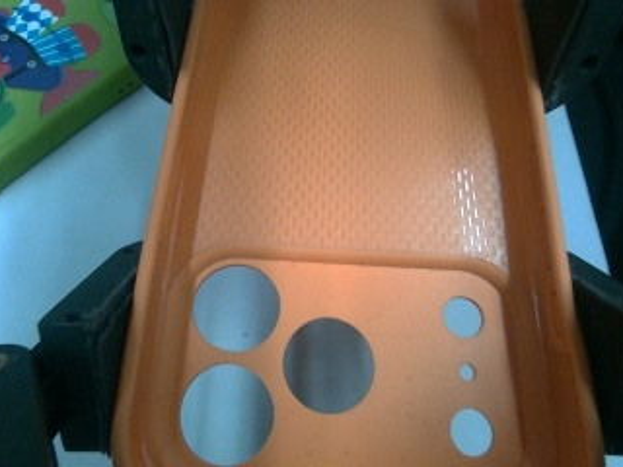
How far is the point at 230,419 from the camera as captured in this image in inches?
5.03

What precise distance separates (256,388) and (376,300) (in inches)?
3.10

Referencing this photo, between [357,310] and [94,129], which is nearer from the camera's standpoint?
[357,310]

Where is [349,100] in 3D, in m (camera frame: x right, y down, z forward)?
(0.007, -0.026, 0.082)

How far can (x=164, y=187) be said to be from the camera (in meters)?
0.066

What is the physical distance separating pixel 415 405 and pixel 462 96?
0.058 metres

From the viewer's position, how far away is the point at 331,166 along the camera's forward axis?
7.7 cm

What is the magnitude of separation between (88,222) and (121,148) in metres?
0.031

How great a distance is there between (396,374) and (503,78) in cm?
6.0

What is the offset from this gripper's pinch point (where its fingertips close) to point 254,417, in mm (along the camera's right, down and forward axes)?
(-25, 50, 16)

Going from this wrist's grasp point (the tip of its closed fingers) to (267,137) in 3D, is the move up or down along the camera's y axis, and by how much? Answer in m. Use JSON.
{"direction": "up", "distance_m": 0.024}

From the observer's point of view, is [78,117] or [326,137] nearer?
[326,137]

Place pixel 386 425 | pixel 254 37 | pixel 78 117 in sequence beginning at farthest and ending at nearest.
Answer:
1. pixel 78 117
2. pixel 254 37
3. pixel 386 425

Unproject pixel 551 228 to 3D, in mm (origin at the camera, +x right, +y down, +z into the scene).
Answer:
(37, -1, 67)

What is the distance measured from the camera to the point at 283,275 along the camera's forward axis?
0.227ft

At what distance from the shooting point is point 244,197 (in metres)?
0.074

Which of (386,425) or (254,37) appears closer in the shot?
(386,425)

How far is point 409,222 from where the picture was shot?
0.074 m

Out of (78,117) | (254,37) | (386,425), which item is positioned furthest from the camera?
(78,117)

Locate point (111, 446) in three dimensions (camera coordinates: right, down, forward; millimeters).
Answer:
(-26, 28, 54)

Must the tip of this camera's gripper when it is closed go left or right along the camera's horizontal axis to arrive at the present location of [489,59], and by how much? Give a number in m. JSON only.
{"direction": "right", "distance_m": 0.029}

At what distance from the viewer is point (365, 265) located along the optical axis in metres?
0.070

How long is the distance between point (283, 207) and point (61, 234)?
10.8 cm

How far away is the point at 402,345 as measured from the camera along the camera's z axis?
0.216 feet

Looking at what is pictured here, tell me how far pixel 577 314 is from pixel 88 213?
0.146m

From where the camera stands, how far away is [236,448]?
4.93 inches

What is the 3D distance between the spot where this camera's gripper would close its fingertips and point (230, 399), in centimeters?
5.8
